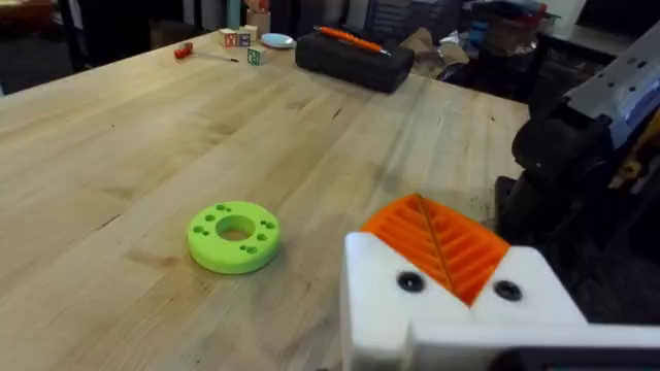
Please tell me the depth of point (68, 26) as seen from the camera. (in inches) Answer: Approx. 93.1 inches
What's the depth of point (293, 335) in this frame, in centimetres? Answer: Approx. 31.0 centimetres
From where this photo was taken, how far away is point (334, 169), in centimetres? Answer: Approx. 52.3 centimetres
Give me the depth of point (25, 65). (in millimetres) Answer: Approx. 2594 millimetres
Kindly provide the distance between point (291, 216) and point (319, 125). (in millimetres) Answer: Approx. 244 millimetres
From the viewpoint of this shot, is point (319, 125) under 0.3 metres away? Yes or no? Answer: No
